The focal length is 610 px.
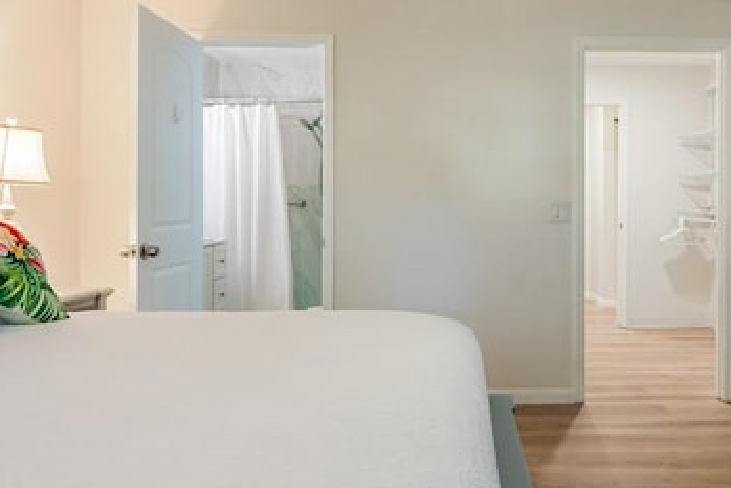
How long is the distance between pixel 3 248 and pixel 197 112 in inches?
66.1

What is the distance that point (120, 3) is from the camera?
11.3ft

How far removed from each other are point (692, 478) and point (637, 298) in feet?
10.5

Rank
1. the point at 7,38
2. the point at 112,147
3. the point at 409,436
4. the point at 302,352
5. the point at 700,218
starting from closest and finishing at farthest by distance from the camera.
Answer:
1. the point at 409,436
2. the point at 302,352
3. the point at 7,38
4. the point at 112,147
5. the point at 700,218

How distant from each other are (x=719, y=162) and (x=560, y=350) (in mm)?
1380

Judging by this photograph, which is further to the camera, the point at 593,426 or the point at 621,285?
the point at 621,285

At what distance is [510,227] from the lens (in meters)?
3.28

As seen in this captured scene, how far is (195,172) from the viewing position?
330cm

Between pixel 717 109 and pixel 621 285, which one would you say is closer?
pixel 717 109

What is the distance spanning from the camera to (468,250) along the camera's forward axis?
10.9ft

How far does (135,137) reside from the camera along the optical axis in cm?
271

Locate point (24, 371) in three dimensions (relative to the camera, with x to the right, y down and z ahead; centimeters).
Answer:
(-62, 23, 126)

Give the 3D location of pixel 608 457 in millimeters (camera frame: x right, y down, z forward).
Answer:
(1058, 922, 2588)

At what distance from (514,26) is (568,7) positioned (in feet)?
1.05

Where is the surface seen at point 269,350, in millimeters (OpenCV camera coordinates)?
(-195, 223, 1372)

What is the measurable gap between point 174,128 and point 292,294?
2.30m

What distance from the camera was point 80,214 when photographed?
355 centimetres

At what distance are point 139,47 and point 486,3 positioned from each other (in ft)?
5.73

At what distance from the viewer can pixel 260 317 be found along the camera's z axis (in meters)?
1.81

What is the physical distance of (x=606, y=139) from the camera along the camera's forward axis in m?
6.29

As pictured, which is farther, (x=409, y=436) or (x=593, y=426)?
(x=593, y=426)

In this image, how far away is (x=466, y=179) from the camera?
3.29m

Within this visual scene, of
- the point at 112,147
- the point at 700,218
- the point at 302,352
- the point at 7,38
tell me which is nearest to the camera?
the point at 302,352
